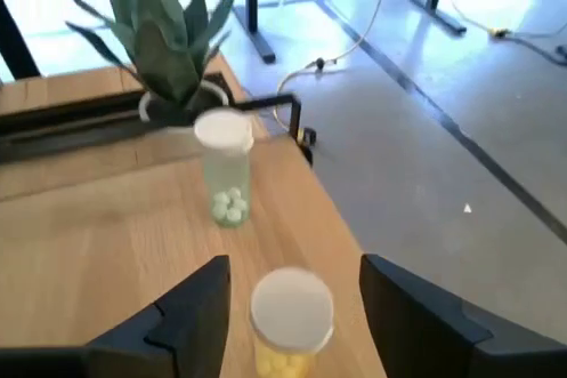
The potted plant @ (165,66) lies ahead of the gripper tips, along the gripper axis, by 255mm.
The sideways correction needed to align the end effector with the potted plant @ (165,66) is 101mm to the left.
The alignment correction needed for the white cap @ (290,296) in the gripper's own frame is 3mm to the left and 11mm down.
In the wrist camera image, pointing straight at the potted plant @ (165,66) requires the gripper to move up.
